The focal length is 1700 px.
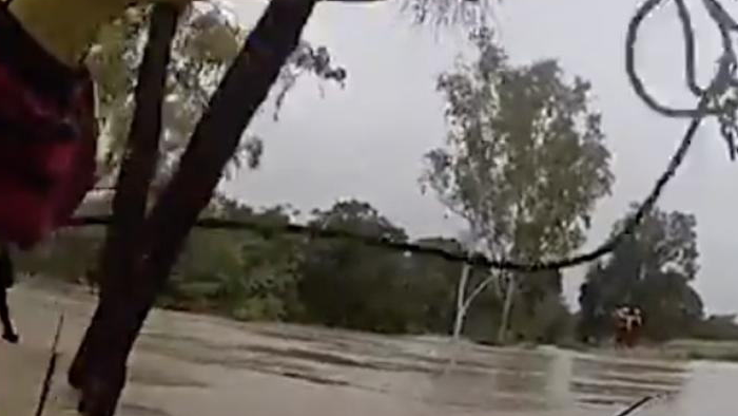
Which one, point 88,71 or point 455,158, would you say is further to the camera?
point 455,158

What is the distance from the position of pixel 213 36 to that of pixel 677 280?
1.24 meters

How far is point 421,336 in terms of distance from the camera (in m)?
4.10

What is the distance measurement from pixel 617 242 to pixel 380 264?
1.30 meters

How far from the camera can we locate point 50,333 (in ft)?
7.62

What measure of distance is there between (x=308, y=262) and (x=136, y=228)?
1.11ft

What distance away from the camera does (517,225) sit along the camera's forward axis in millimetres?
3357

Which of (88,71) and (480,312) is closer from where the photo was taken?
(88,71)

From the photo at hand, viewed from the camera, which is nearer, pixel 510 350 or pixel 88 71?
pixel 88 71

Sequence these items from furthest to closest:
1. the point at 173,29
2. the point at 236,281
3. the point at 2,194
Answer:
the point at 236,281, the point at 173,29, the point at 2,194

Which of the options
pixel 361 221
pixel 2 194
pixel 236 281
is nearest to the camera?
pixel 2 194

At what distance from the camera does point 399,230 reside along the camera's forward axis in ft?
8.35

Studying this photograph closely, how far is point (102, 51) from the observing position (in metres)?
1.45

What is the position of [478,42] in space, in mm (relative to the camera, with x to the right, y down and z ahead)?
(216, -327, 3369)

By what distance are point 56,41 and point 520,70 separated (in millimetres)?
2560

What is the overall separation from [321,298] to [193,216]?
50 centimetres

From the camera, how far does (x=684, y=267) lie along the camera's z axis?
10.0 feet

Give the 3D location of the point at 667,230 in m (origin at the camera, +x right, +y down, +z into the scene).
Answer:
(0.50, 0.04, 2.85)

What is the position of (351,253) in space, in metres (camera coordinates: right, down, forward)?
(-0.03, 0.08, 2.90)

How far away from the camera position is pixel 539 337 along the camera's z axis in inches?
154

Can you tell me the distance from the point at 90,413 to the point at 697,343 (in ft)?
4.93

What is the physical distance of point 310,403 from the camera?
4943mm

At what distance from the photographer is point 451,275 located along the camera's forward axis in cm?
312
